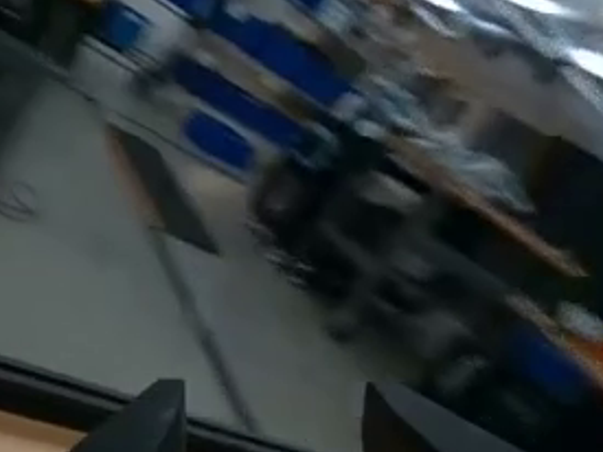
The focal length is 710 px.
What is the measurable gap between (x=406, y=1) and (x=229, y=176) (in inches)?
66.01

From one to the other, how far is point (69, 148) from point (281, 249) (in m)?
1.390

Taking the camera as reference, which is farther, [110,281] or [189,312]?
[189,312]

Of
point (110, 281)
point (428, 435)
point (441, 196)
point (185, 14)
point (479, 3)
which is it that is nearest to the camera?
point (428, 435)

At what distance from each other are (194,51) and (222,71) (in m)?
0.247

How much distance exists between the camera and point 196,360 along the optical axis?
8.270ft

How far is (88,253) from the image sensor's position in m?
2.727

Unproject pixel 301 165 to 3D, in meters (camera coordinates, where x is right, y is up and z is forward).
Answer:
(-0.013, 0.365, 4.477)

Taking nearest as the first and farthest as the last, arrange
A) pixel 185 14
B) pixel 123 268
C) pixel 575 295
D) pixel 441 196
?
pixel 123 268 → pixel 575 295 → pixel 441 196 → pixel 185 14

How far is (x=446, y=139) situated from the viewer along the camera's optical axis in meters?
3.902

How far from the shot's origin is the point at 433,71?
4881mm

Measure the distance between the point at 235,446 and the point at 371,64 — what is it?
4705mm

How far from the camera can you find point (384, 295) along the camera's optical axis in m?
4.048

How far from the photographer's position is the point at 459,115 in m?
4.720

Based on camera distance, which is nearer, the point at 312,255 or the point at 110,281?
the point at 110,281

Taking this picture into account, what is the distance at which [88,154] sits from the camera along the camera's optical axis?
12.570 feet

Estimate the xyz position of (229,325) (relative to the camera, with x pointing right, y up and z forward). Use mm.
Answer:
(-313, -428, 3010)

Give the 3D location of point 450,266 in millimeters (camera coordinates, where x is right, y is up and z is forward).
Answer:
(797, -228, 3980)

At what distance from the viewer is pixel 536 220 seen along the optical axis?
4.031 m

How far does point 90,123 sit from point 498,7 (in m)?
2.628

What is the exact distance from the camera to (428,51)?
192.66 inches

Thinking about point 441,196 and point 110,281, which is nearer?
point 110,281

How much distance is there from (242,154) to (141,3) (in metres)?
1.280
